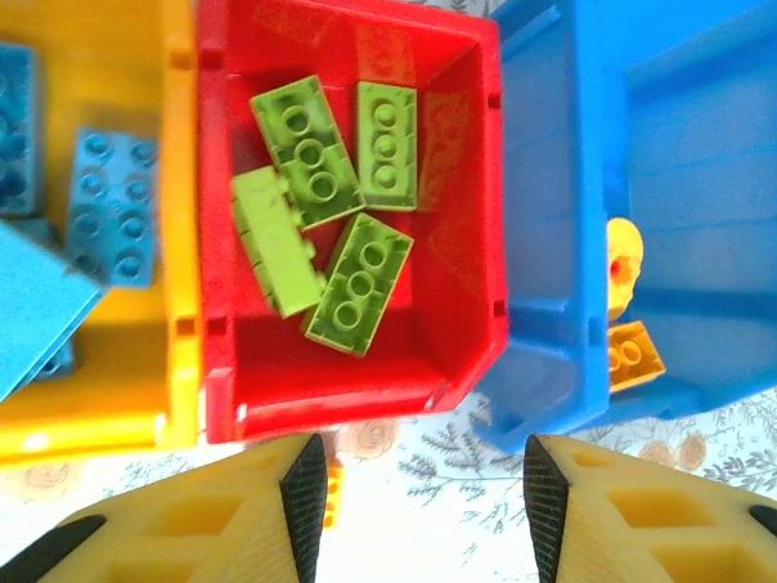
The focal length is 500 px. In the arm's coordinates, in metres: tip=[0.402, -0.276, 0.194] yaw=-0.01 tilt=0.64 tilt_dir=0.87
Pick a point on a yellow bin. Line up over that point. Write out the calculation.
Yellow bin: at (104, 404)
Going straight down, the gripper lands at: (275, 355)
Offset right in the image ≈ -0.069 m
Offset up in the image ≈ -0.011 m
Image right, in the arm's axes = (cos(yaw), sin(yaw)) = (cos(-0.01), sin(-0.01)) = (1.000, -0.010)
Image up, in the arm's axes = (-sin(yaw), cos(yaw)) = (0.010, 1.000)
Move = offset right × image right + offset up × image up = -0.069 × (1.000, -0.010) + (-0.011) × (0.010, 1.000) = (-0.069, -0.010) m
Goal = tip + move = (0.402, -0.276) + (-0.069, -0.010) = (0.333, -0.286) m
Length of the move = √((-0.069)² + (-0.010)²) = 0.070 m
Lined up before moving (within 0.02 m)? 0.070 ≥ 0.02, so no
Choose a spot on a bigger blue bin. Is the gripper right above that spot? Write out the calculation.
Bigger blue bin: at (708, 158)
Going straight down, the gripper lands at: (275, 355)
Offset right in the image ≈ 0.236 m
Offset up in the image ≈ 0.105 m
Image right, in the arm's axes = (cos(yaw), sin(yaw)) = (cos(-0.01), sin(-0.01)) = (1.000, -0.010)
Image up, in the arm's axes = (-sin(yaw), cos(yaw)) = (0.010, 1.000)
Move = offset right × image right + offset up × image up = 0.236 × (1.000, -0.010) + 0.105 × (0.010, 1.000) = (0.237, 0.103) m
Goal = tip + move = (0.402, -0.276) + (0.237, 0.103) = (0.639, -0.173) m
Length of the move = √(0.237² + 0.103²) = 0.258 m
Lined up (within 0.02 m)? 0.258 ≥ 0.02, so no
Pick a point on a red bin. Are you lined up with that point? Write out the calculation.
Red bin: at (444, 158)
Going straight down, the gripper lands at: (275, 355)
Offset right in the image ≈ 0.074 m
Offset up in the image ≈ 0.095 m
Image right, in the arm's axes = (cos(yaw), sin(yaw)) = (cos(-0.01), sin(-0.01)) = (1.000, -0.010)
Image up, in the arm's axes = (-sin(yaw), cos(yaw)) = (0.010, 1.000)
Move = offset right × image right + offset up × image up = 0.074 × (1.000, -0.010) + 0.095 × (0.010, 1.000) = (0.075, 0.094) m
Goal = tip + move = (0.402, -0.276) + (0.075, 0.094) = (0.477, -0.182) m
Length of the move = √(0.075² + 0.094²) = 0.120 m
Lined up (within 0.02 m)? 0.120 ≥ 0.02, so no
